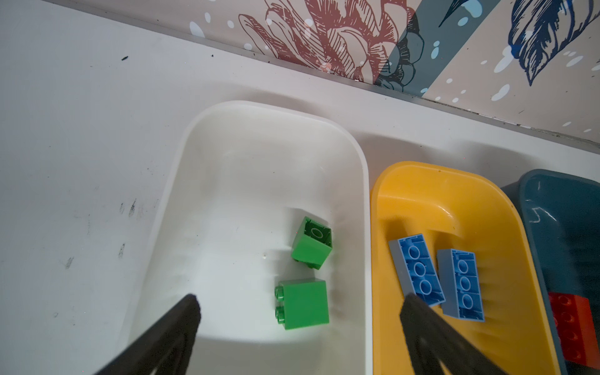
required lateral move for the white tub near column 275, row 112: Left.
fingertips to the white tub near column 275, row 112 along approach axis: 15 centimeters.
